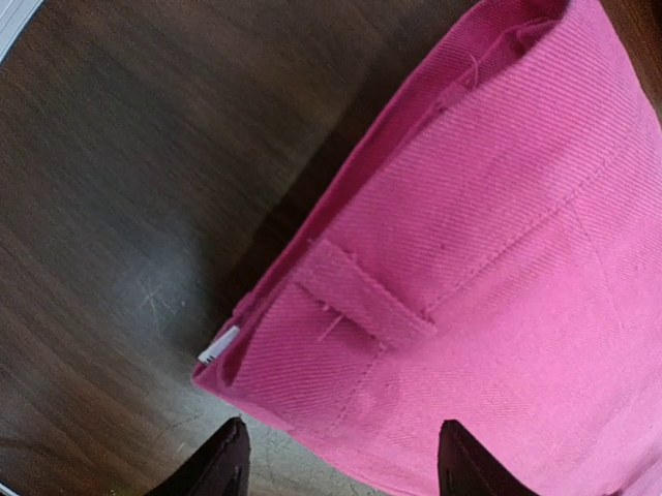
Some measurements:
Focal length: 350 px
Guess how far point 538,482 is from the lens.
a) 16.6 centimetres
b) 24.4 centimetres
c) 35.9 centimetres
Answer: a)
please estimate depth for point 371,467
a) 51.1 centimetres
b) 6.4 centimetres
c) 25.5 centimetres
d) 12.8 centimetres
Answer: d)
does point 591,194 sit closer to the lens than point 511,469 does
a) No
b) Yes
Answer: b)
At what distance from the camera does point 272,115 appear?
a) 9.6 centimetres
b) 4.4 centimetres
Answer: a)
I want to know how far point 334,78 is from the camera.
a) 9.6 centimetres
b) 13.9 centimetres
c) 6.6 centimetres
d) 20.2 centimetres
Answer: a)
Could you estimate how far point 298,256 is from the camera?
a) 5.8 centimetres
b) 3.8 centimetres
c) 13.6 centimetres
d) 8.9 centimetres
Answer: d)
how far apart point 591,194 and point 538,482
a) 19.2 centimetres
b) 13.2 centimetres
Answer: a)
